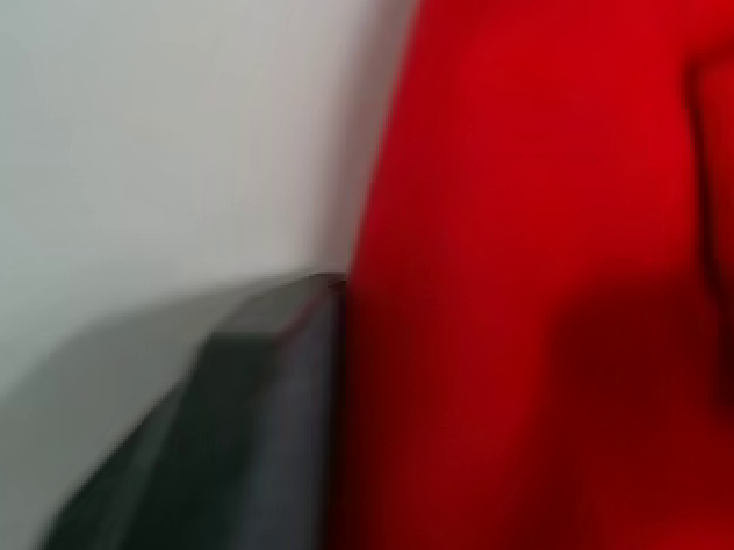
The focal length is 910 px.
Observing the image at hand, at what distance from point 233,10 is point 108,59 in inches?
0.58

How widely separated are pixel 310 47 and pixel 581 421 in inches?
2.03

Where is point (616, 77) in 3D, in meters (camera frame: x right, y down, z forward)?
(0.031, -0.024, 0.108)

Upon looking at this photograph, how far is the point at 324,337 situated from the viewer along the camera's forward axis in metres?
0.090

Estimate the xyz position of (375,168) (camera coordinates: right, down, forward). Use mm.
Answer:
(1, -12, 103)

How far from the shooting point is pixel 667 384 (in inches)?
4.03

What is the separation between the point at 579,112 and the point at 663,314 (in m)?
0.026

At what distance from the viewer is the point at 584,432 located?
3.76 inches

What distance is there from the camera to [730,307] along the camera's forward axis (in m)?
0.110

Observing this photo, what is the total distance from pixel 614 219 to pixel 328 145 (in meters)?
0.034

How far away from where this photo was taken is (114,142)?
97 millimetres

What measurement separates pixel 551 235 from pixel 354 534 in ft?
0.126

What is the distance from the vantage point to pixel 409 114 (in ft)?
0.338

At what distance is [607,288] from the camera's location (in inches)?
4.05

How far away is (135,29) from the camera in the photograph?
0.100 meters

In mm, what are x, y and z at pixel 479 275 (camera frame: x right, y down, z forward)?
(12, 0, 97)

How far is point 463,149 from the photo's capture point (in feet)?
0.329

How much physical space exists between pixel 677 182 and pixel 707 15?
1.13 inches
